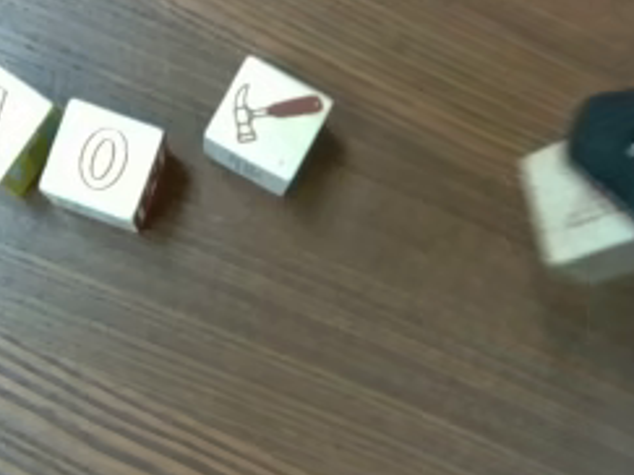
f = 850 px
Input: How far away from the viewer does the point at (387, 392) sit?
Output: 11.3 inches
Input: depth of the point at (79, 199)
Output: 9.9 inches
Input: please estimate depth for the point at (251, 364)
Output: 11.2 inches
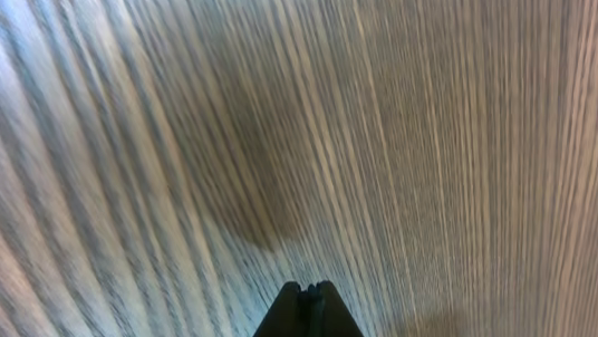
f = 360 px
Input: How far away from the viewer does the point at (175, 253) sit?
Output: 3.9 inches
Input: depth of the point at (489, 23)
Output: 3.9 inches
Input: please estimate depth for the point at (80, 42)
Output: 3.0 inches
